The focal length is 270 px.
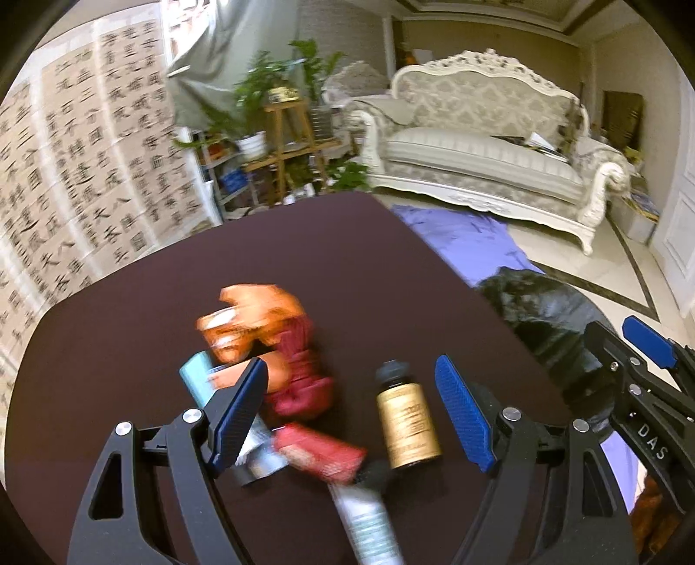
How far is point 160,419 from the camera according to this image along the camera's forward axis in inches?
6.13

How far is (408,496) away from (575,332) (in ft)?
1.140

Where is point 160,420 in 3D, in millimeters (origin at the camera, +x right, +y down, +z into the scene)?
(-153, 103, 154)

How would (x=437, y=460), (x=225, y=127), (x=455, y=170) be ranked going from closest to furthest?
(x=437, y=460) < (x=225, y=127) < (x=455, y=170)

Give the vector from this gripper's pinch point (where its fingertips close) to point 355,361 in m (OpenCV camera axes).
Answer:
(0.004, 0.015, 0.060)

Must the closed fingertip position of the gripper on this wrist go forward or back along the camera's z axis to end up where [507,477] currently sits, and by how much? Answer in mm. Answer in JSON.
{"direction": "back", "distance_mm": 86}

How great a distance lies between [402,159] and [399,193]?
0.324 metres

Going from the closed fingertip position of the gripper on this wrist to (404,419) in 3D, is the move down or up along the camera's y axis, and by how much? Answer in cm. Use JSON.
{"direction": "down", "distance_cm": 3.6}

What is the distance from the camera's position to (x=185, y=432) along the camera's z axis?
5.9 cm

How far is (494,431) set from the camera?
0.064 meters

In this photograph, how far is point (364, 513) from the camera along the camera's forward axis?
108mm

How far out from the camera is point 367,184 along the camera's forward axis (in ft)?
5.602

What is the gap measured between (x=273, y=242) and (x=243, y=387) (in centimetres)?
26.1

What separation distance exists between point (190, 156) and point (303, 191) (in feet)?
2.365

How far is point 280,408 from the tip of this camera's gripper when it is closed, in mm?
57

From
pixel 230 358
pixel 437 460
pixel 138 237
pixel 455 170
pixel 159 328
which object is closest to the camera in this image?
pixel 437 460

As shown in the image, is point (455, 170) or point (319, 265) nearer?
point (319, 265)

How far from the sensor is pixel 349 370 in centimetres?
18.6

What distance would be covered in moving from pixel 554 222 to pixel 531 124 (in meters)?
0.821

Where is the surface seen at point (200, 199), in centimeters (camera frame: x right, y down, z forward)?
(-72.4, -44.6, 107.4)

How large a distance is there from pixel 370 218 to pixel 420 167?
1.386 meters

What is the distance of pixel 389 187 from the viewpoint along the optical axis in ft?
5.963

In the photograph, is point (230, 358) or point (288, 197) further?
point (288, 197)

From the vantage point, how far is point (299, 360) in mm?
165

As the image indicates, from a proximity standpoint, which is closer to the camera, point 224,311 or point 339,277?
point 224,311

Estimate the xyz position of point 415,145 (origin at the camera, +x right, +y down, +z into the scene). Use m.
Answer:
(0.383, -0.875, 1.385)

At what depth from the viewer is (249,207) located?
1585 mm
